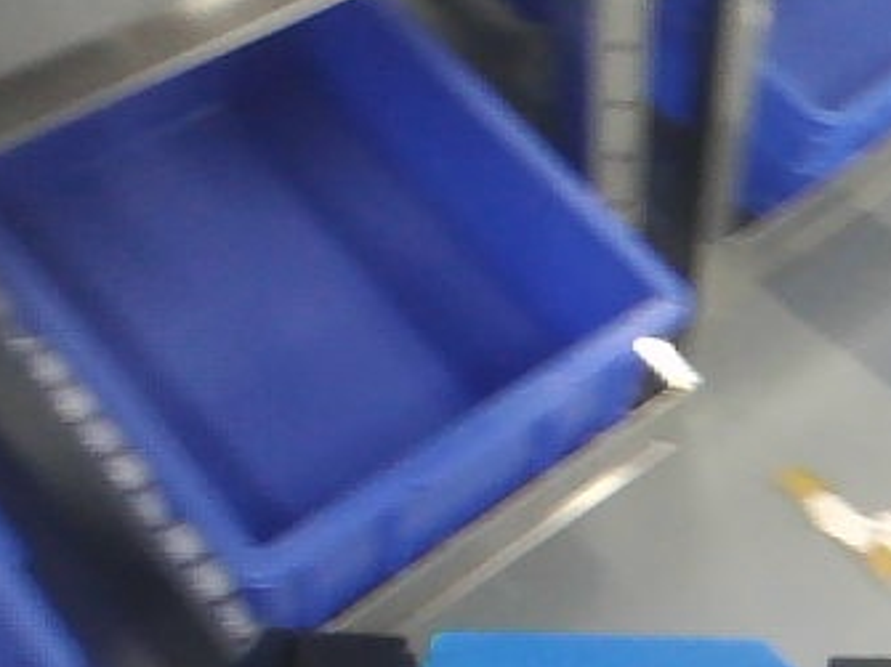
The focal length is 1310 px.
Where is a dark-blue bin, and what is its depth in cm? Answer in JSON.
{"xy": [349, 306], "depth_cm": 109.9}
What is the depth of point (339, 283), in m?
1.110
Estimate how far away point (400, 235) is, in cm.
113.4
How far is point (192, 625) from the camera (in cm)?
108.8
